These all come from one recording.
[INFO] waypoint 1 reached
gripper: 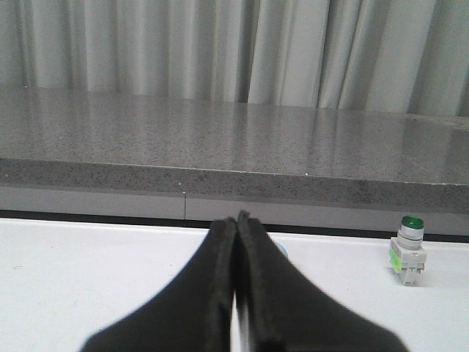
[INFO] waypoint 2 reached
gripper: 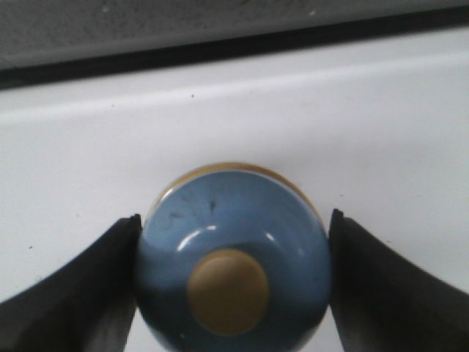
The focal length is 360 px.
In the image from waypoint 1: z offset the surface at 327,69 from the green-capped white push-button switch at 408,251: 67.7 centimeters
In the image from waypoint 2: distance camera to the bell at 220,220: 9.0 centimeters
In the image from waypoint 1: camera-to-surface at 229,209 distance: 54.4 centimeters
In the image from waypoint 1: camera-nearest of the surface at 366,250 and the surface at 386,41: The surface at 366,250
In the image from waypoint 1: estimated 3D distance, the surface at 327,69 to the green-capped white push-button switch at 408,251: 78.3 centimeters
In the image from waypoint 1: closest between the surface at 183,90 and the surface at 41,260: The surface at 41,260
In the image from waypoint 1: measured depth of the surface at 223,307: 7.4 centimeters
